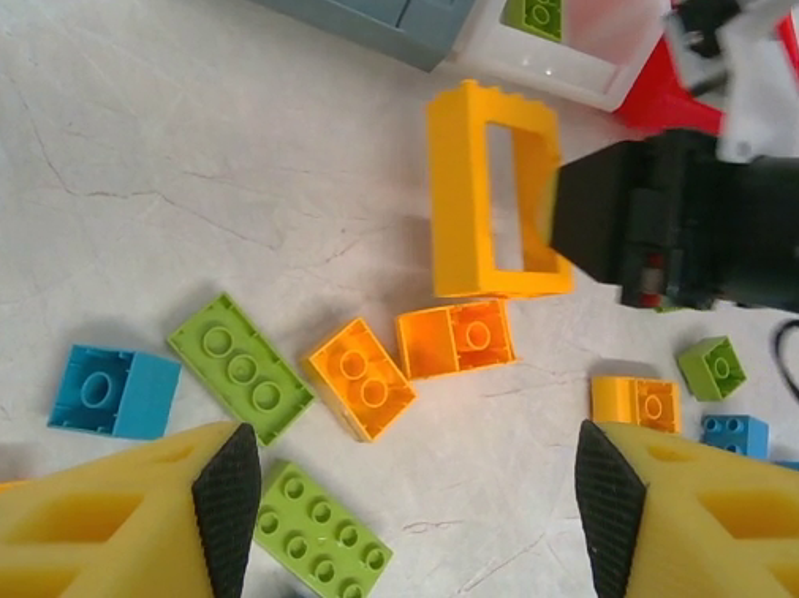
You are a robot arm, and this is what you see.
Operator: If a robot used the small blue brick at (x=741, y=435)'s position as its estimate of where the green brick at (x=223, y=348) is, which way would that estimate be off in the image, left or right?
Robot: Right.
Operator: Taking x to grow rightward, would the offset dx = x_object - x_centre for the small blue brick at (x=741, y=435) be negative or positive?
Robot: Positive.
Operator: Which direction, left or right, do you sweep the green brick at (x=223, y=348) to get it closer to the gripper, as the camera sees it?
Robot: Right.
